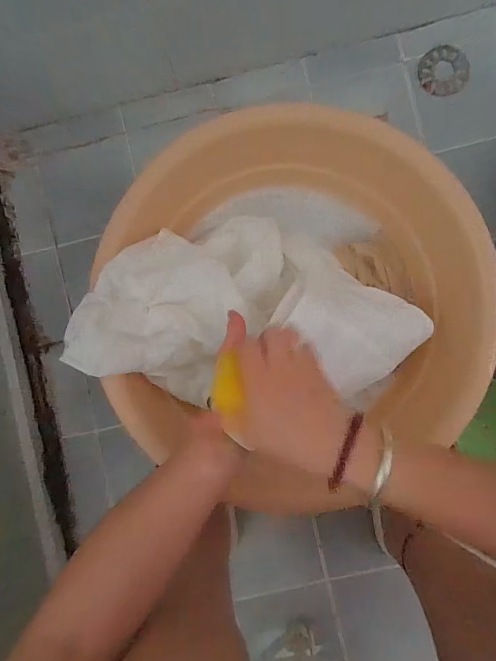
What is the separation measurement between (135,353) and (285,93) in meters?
0.496

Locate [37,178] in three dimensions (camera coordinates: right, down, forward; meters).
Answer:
(-0.332, -0.239, 0.569)

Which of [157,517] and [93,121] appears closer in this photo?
[157,517]

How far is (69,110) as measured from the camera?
543mm

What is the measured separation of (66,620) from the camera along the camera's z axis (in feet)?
0.757

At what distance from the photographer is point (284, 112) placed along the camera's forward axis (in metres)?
0.430

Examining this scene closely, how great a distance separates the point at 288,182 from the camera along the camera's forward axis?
0.479 meters

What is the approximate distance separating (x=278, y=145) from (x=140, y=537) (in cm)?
44.4

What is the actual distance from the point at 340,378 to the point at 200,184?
29.3cm

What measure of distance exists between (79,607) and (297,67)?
718 millimetres

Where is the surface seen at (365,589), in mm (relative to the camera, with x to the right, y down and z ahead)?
(196, 434, 605)

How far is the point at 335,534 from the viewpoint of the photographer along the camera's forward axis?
0.570 metres

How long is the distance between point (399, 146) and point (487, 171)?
0.851 feet

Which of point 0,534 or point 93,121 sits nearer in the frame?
point 0,534

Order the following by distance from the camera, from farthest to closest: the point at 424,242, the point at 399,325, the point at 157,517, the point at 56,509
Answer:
the point at 56,509, the point at 424,242, the point at 399,325, the point at 157,517

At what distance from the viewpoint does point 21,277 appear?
1.931 ft

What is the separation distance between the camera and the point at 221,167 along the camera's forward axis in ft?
1.491

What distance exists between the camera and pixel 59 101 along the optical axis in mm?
533

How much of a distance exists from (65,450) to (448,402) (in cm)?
56.1

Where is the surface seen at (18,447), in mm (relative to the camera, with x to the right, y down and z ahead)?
(-337, 172, 530)

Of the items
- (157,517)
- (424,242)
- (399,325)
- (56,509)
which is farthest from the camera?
(56,509)

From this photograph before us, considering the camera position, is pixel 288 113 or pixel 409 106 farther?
pixel 409 106

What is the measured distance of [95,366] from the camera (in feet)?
1.323
